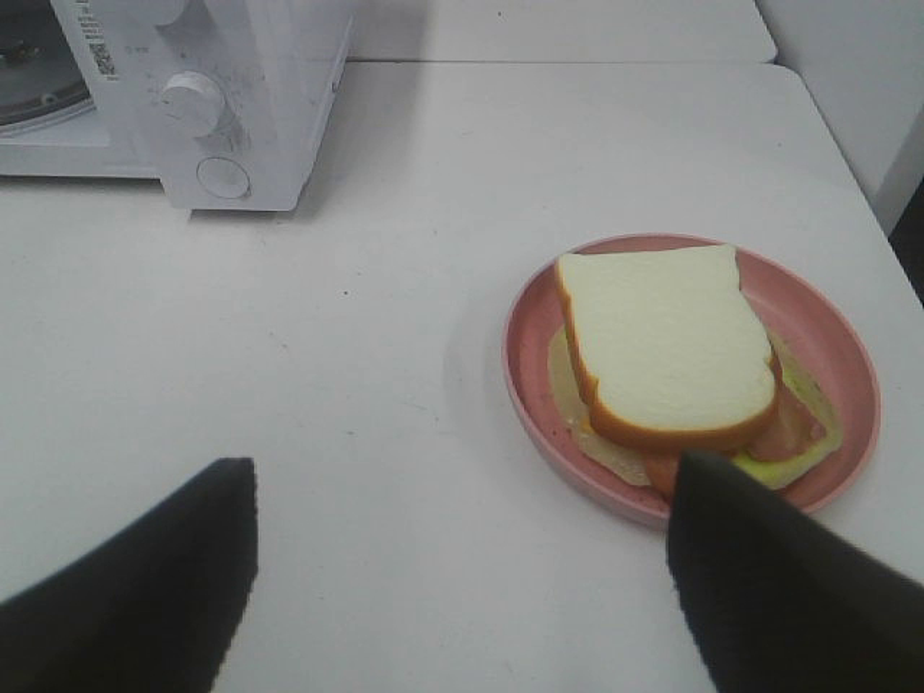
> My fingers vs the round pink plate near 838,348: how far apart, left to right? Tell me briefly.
Around 0.227 m right.
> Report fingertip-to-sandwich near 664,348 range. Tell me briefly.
Roughly 0.286 m.
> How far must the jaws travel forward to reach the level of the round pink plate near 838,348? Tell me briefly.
The round pink plate near 838,348 is 0.287 m ahead.
